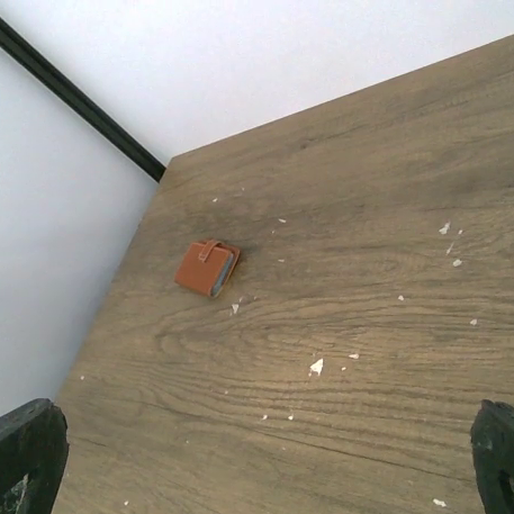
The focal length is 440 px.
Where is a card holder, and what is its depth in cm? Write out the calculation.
Location: (208, 264)
Edges: (194, 291), (219, 242)
Size in the image = sqrt((219 - 194)^2 + (291 - 242)^2) = 55 px
Physical size ≈ 7.9 cm
Distance = focal length * physical size / size in the image = 440 * 7.9 / 55 = 63.2 cm
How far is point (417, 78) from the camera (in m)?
0.604
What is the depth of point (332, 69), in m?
0.664
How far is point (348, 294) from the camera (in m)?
0.485
